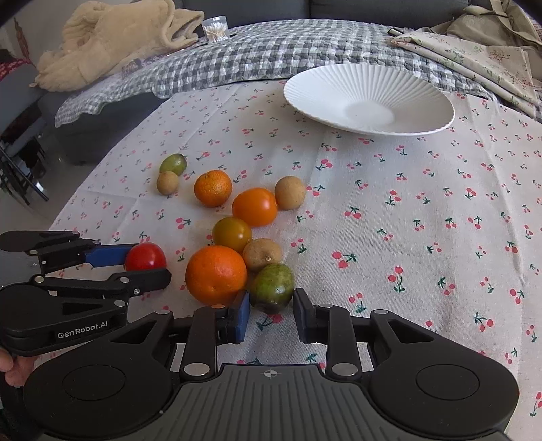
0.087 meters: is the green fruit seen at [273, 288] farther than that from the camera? Yes
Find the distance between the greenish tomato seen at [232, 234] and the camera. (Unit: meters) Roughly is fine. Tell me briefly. The greenish tomato seen at [232, 234] lies at roughly 0.19 meters from the camera.
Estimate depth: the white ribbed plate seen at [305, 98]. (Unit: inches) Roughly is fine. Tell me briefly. The white ribbed plate seen at [305, 98] sits 11 inches from the camera.
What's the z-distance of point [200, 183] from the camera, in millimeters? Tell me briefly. The distance from the camera to point [200, 183] is 229 millimeters.
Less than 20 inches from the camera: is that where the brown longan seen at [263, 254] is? Yes
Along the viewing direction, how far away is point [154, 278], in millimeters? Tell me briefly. Seen from the camera, point [154, 278] lies at a depth of 181 millimeters.
